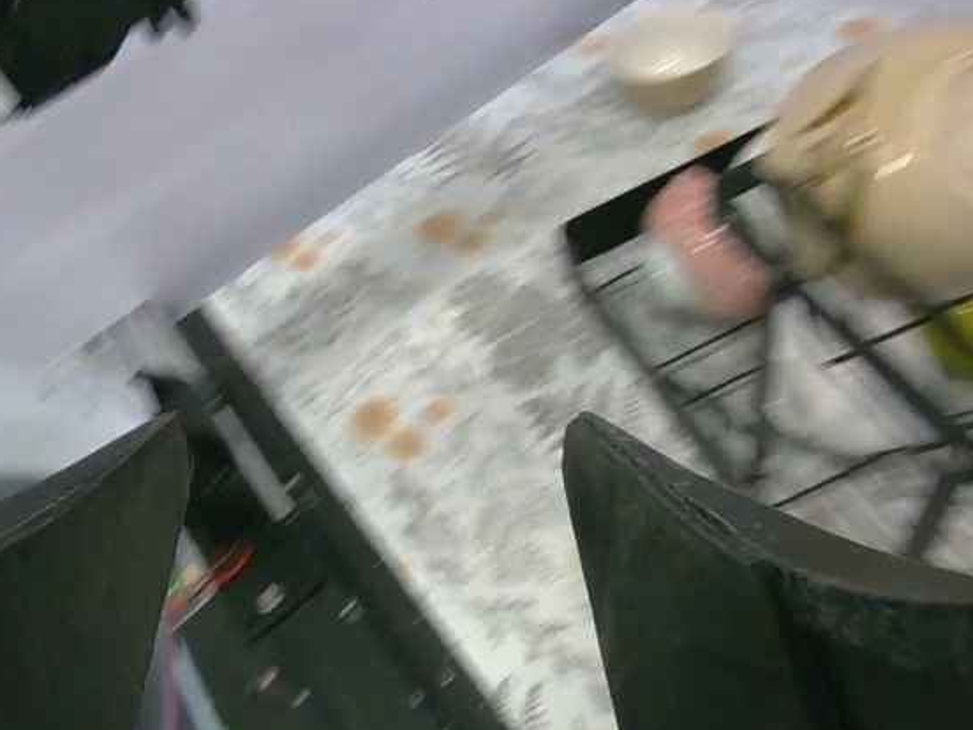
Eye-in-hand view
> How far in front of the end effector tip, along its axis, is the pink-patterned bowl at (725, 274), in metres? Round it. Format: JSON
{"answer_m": 0.27}
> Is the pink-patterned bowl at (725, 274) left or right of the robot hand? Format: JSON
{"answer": "right"}
